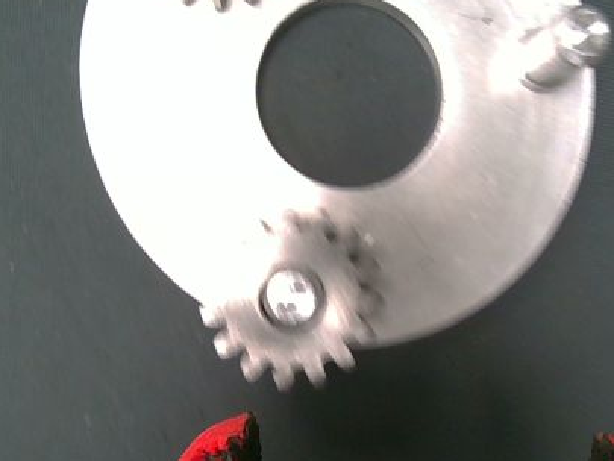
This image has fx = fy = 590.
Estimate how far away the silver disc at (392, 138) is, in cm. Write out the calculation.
Physical size ≈ 13.5 cm
Edge pixels: (90, 138), (588, 138)
Size in the image = 588 - 90 = 498 px
Distance = focal length * physical size / size in the image = 590 * 13.5 / 498 = 16.0 cm
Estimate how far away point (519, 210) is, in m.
0.168
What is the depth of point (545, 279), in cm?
17.9
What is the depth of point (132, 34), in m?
0.146
